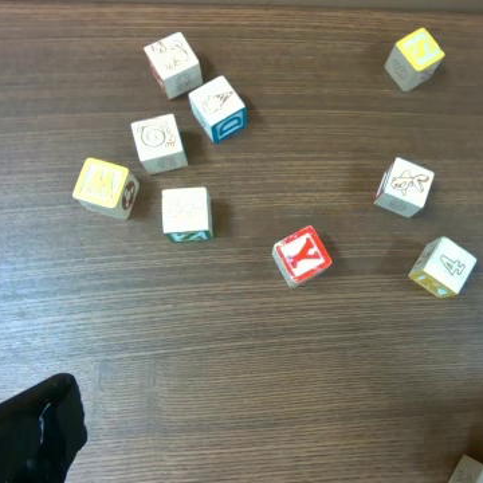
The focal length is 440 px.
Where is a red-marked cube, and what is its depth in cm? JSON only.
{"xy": [299, 252], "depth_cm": 29.1}
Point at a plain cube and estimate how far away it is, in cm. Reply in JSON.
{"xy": [177, 73], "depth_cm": 31.4}
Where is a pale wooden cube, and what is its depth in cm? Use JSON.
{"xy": [105, 187], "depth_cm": 28.9}
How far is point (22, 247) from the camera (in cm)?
30.5
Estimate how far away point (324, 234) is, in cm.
32.8
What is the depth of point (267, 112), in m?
0.346
